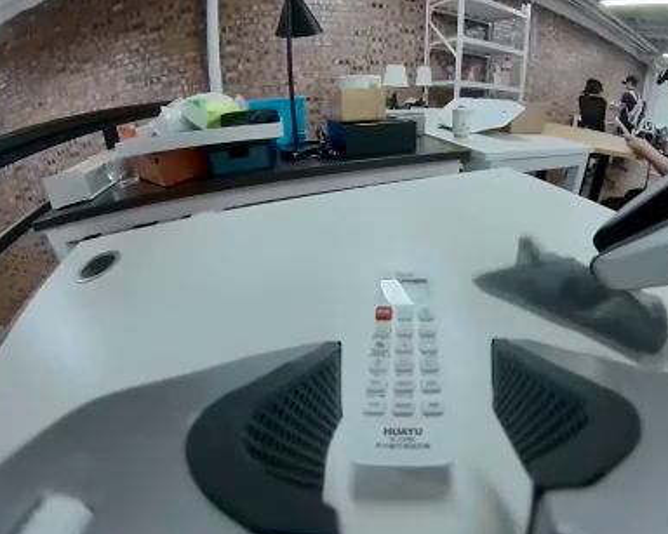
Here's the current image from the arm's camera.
[INFO] which nearer pixel <310, 317> or pixel <338, 211>: Pixel <310, 317>
[INFO] pixel <514, 39> z distance from camera: 188.4 cm
[INFO] camera range to pixel <369, 352>: 16.9 cm
[INFO] pixel <409, 2> range from camera: 173.7 cm
[INFO] farther from lens, pixel <460, 352> or pixel <350, 32>: Pixel <350, 32>
[INFO] Distance (pixel <310, 317>, pixel <460, 352>): 10.8 cm
